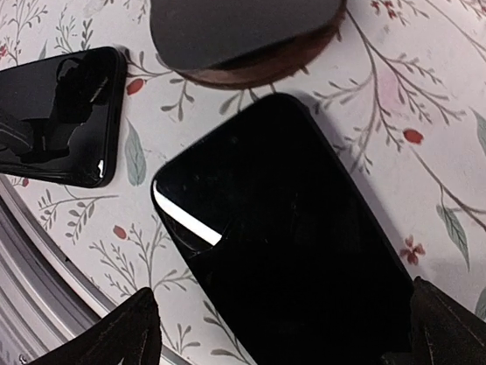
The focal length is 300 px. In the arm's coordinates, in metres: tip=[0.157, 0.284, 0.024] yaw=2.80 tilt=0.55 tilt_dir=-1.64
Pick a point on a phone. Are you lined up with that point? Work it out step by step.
Phone: at (61, 102)
Spot straight below the gripper: (289, 294)
Error right in the image ≈ -0.120 m
Error up in the image ≈ 0.085 m
Image right, in the arm's axes = (cos(yaw), sin(yaw)) = (cos(2.80), sin(2.80)) = (-0.942, 0.335)
Image up, in the arm's axes = (-sin(yaw), cos(yaw)) = (-0.335, -0.942)
Move = error right × image right + error up × image up = -0.120 × (-0.942, 0.335) + 0.085 × (-0.335, -0.942) = (0.085, -0.120) m
Target = tip + move = (0.157, 0.284) + (0.085, -0.120) = (0.242, 0.164) m
Length of the move = √(0.085² + (-0.120)²) = 0.147 m
Lined up (within 0.02 m)? 0.147 ≥ 0.02, so no
